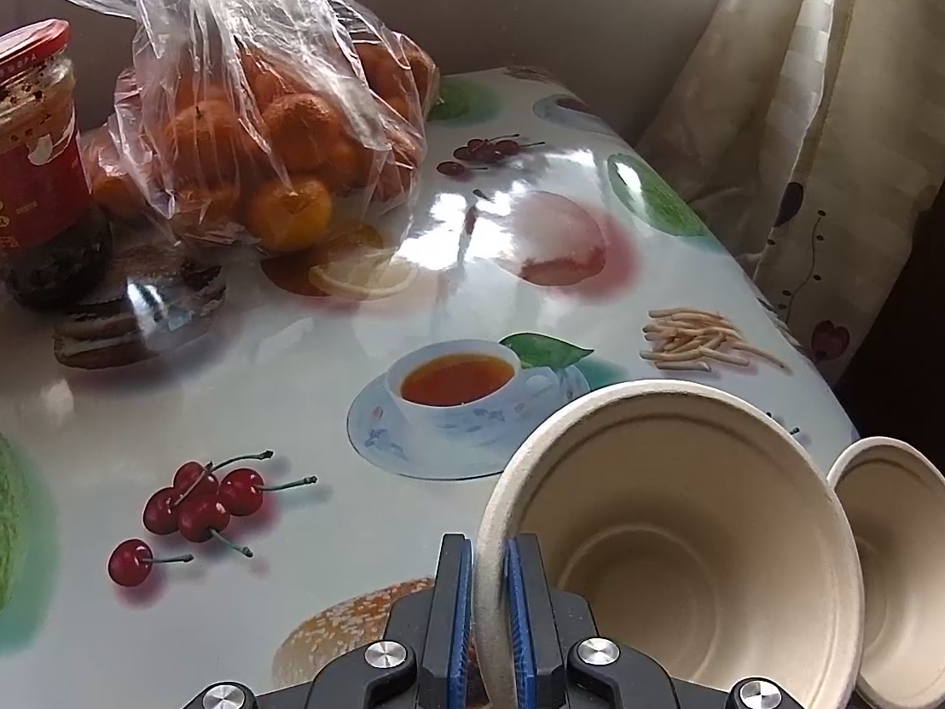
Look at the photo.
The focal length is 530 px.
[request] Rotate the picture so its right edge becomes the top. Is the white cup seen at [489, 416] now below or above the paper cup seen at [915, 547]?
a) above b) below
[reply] b
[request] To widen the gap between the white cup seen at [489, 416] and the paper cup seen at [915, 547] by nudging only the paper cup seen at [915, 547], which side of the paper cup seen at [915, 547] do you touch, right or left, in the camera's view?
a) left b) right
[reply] a
